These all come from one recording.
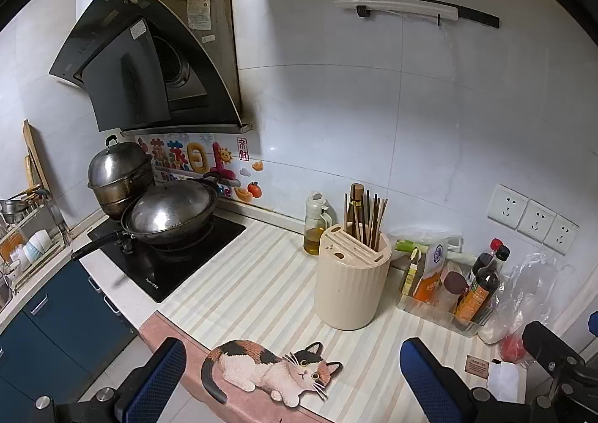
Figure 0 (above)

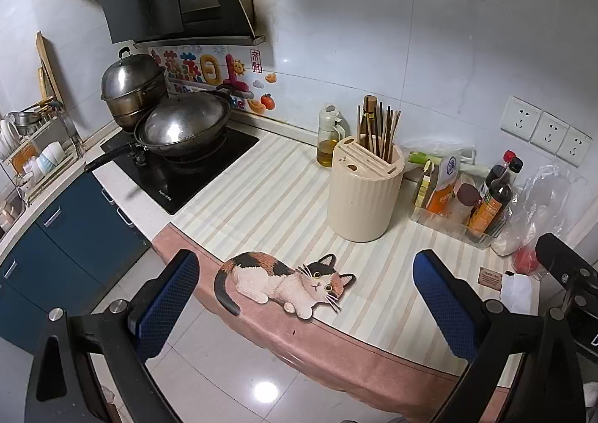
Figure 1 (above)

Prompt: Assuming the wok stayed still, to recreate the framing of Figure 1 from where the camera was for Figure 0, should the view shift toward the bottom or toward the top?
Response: toward the bottom

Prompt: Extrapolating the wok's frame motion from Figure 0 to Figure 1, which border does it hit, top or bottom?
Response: top

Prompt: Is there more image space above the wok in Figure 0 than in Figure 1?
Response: yes

